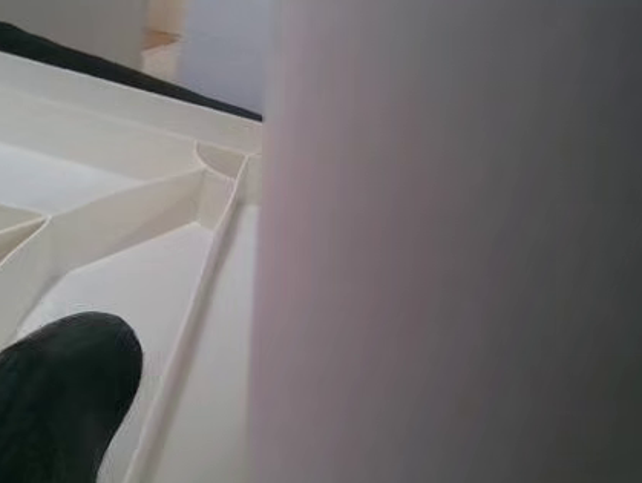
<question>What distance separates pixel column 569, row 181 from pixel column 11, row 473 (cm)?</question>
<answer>~6.8 centimeters</answer>
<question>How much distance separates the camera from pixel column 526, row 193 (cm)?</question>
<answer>~7.4 centimeters</answer>
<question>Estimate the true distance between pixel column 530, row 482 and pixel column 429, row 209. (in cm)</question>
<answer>~3.7 centimeters</answer>
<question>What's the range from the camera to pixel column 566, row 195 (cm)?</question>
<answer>~7.2 centimeters</answer>
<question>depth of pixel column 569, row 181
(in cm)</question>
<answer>~7.2 centimeters</answer>
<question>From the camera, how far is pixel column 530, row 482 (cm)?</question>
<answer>~7.9 centimeters</answer>
